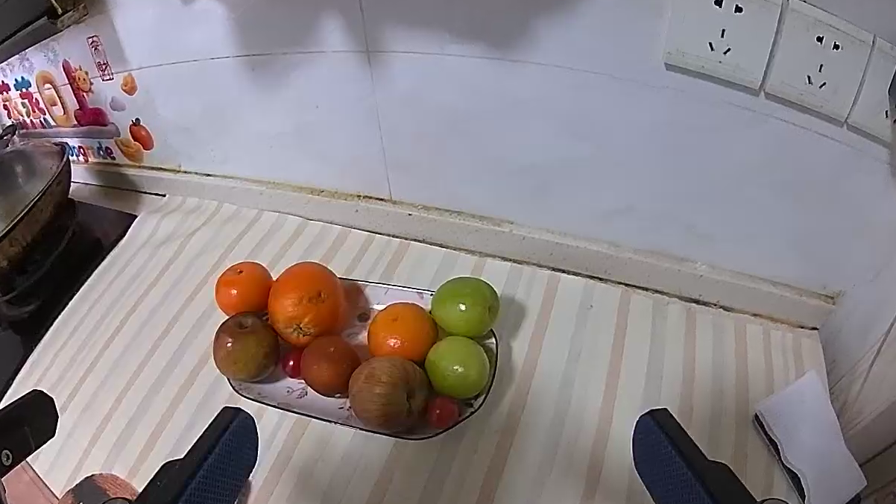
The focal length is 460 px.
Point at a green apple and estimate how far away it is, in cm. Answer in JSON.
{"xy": [465, 303], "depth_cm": 39.7}
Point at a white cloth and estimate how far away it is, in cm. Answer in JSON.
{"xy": [800, 418], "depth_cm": 34.0}
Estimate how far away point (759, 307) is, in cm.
44.0
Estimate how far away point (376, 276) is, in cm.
52.2
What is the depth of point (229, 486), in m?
0.094
